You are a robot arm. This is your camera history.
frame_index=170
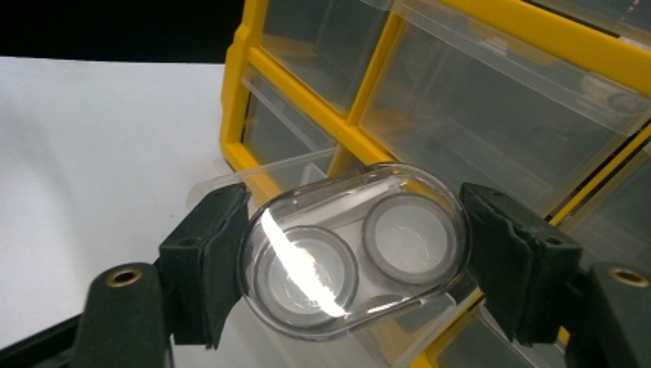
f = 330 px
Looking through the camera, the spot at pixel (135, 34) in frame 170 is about 50.2cm away.
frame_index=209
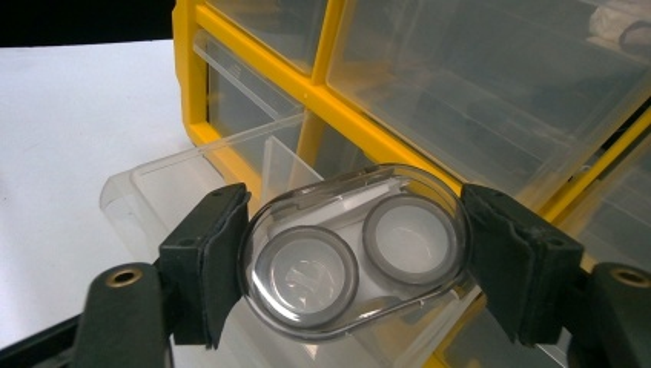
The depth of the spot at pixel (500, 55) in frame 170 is 14.2cm.
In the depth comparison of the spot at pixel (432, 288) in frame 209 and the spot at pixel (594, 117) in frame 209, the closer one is the spot at pixel (432, 288) in frame 209.
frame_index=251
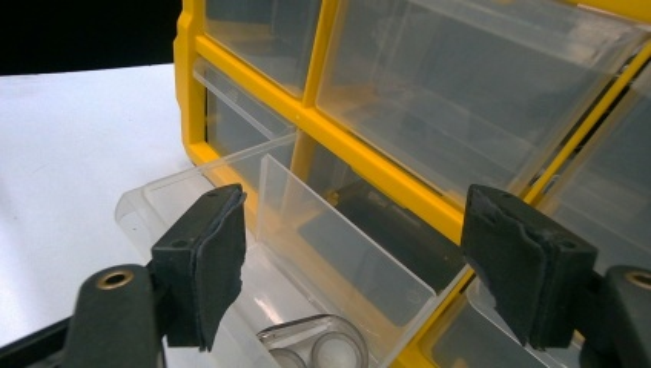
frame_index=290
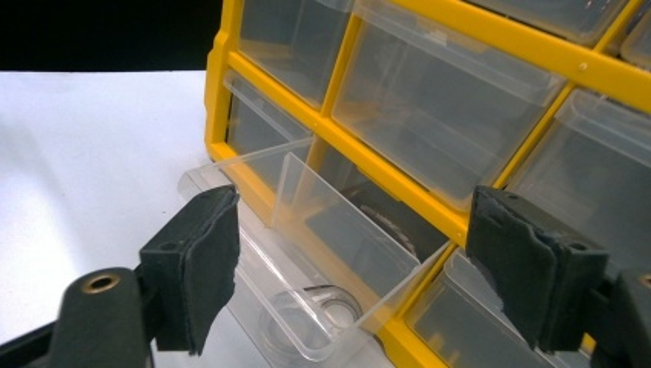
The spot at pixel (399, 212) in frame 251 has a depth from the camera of 17.3cm.
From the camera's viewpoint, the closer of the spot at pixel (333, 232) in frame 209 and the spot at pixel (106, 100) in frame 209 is the spot at pixel (333, 232) in frame 209.
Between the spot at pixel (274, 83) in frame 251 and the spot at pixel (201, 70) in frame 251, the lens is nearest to the spot at pixel (274, 83) in frame 251.
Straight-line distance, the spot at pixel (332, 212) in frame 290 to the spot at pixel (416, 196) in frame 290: 5.4cm.
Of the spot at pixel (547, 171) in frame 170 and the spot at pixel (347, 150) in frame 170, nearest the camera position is the spot at pixel (547, 171) in frame 170.
